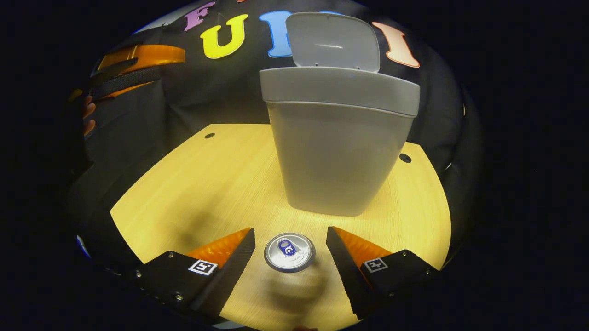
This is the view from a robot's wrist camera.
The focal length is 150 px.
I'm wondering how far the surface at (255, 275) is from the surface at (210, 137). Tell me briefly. roughly 23.7 inches
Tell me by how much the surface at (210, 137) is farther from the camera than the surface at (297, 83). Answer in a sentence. It's 17.6 inches farther away.
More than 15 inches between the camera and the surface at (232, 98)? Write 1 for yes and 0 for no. 1
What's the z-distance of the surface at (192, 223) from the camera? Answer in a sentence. It's 10.2 inches away.
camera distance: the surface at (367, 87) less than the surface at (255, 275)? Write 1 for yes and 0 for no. 1
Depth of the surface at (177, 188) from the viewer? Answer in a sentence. It's roughly 13.2 inches from the lens.
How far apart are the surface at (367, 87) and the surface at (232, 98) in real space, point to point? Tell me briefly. 24.7 inches
